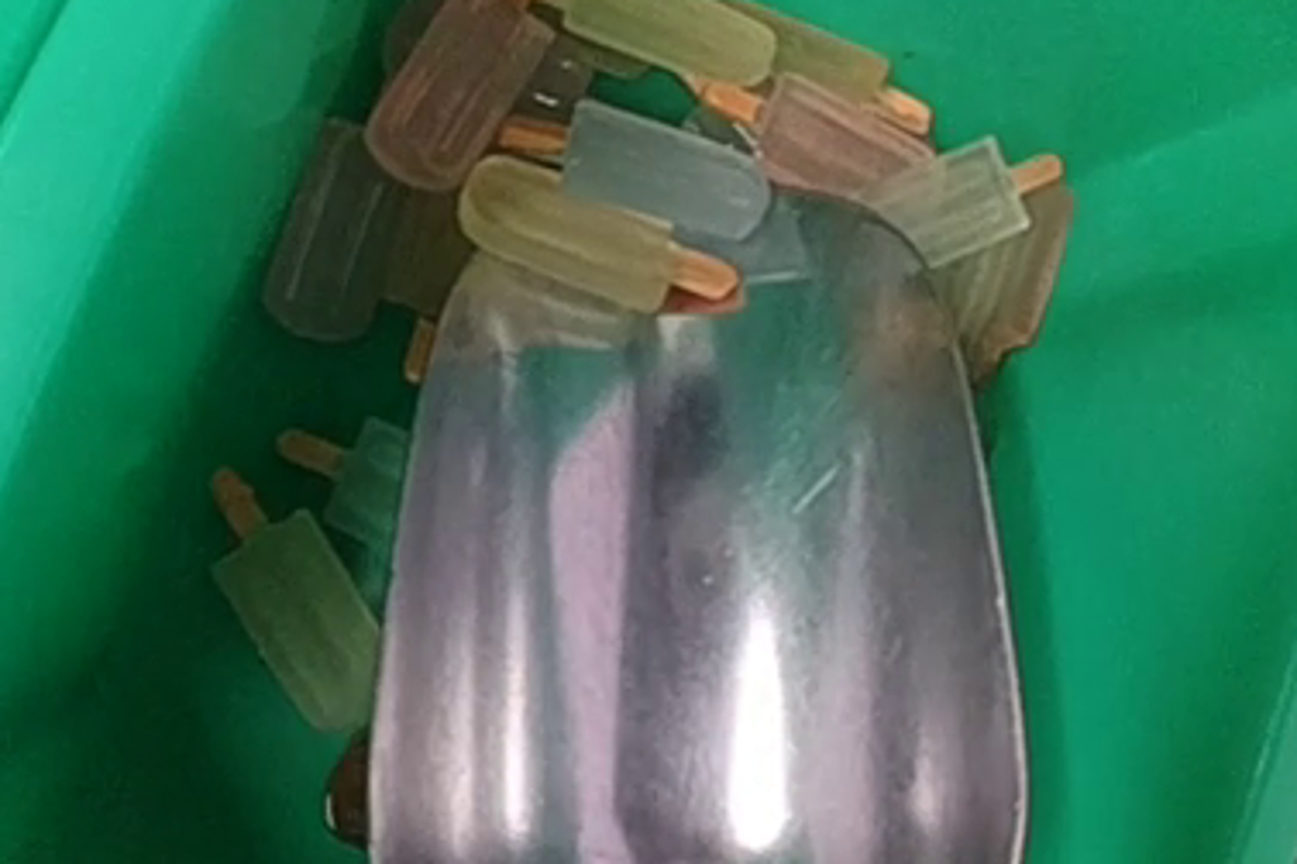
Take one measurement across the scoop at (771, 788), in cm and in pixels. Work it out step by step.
Real size ~ 5.8 cm
Endpoints: (377, 840), (1022, 756)
Size in the image = sqrt((1022 - 377)**2 + (840 - 756)**2) = 650 px
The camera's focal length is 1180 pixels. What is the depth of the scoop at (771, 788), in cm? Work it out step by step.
Depth = focal length * real size / size in the image = 1180 * 5.8 / 650 = 10.5 cm
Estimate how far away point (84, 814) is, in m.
0.135
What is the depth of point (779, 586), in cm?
11.2
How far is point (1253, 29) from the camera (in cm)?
11.1
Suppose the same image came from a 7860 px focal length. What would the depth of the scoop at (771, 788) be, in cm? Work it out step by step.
Depth = focal length * real size / size in the image = 7860 * 5.8 / 650 = 70.1 cm
